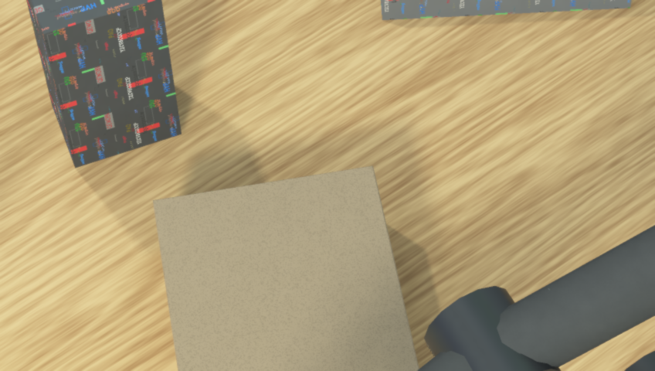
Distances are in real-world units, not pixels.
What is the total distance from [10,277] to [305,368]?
25.4 centimetres

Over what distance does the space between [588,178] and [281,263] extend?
26.1 cm

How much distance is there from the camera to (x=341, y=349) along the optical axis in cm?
127.0

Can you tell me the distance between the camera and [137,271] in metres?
1.384

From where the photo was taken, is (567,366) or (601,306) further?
(567,366)

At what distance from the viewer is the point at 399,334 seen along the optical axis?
1275 millimetres

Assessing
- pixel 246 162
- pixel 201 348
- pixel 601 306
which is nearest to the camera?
pixel 601 306

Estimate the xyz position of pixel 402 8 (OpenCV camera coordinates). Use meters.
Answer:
(0.059, -0.140, 1.495)

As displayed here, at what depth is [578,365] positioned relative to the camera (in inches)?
52.53

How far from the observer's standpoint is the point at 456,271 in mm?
1379

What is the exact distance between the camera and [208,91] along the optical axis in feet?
4.831

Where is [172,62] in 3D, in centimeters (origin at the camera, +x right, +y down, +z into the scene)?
(-12.2, -9.6, 148.8)

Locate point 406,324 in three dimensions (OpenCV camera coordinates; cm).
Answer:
(5.3, 9.4, 127.9)

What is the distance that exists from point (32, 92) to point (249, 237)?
25.9 centimetres

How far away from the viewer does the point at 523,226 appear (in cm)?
139.8

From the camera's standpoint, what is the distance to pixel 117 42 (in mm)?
1334

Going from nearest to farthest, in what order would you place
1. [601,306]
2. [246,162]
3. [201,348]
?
[601,306] < [201,348] < [246,162]

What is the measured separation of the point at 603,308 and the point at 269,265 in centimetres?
36.2

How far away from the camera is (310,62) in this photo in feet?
4.875

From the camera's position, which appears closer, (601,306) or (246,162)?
(601,306)

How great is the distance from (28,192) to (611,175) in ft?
1.437
